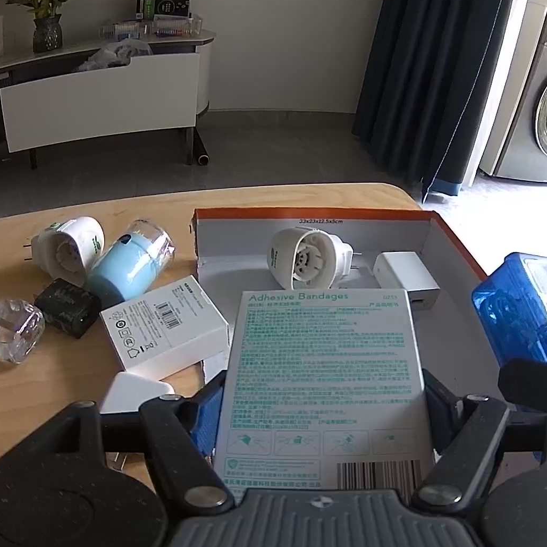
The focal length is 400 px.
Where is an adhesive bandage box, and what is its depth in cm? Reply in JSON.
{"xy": [326, 371], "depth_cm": 12.9}
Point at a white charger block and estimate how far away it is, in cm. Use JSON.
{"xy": [405, 276], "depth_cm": 32.7}
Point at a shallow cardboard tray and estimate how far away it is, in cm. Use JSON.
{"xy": [453, 244], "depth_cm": 35.5}
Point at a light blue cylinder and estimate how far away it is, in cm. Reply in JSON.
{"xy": [127, 268], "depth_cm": 26.6}
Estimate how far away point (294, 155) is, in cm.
145.5
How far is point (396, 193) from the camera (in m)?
0.512
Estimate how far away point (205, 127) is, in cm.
152.1
